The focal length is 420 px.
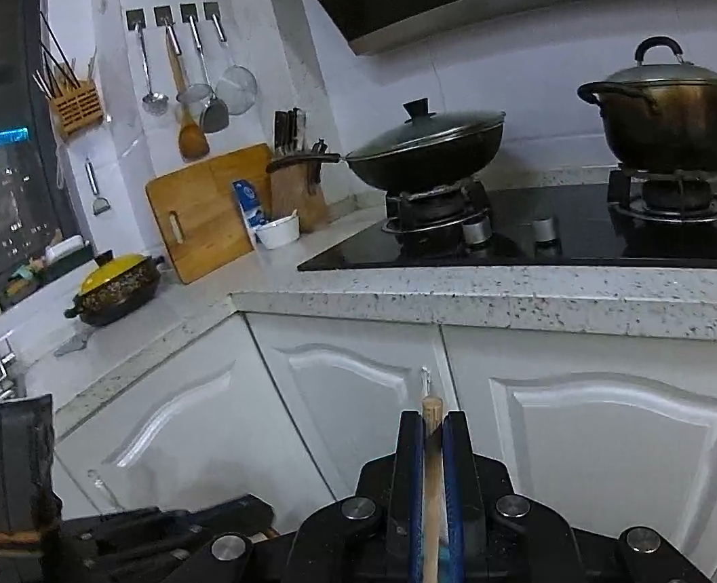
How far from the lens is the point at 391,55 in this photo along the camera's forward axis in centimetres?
97.9

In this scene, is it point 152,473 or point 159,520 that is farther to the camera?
point 152,473

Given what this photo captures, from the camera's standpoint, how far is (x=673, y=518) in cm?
39.7

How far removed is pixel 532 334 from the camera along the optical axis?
0.44 m

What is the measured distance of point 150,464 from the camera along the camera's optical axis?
25.93 inches

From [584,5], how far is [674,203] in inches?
20.31

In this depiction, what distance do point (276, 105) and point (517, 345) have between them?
3.243 feet

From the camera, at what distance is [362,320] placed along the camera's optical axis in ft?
1.97

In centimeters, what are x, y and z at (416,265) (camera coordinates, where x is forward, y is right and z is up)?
(57.6, 8.0, 3.6)

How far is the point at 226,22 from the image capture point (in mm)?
1021

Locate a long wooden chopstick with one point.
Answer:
(430,523)

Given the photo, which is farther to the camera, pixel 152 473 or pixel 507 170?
pixel 507 170

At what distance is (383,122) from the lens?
1087mm

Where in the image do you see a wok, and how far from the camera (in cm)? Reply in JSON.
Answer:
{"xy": [427, 150], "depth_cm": 65.9}

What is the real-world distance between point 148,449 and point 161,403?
90 mm

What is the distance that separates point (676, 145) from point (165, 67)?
113.7 centimetres

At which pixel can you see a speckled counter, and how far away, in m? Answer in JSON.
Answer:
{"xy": [555, 306], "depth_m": 0.380}

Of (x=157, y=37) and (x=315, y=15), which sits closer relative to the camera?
(x=157, y=37)

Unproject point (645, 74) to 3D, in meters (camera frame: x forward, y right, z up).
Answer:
(0.394, 0.355, 0.294)

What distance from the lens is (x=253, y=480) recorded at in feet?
2.72
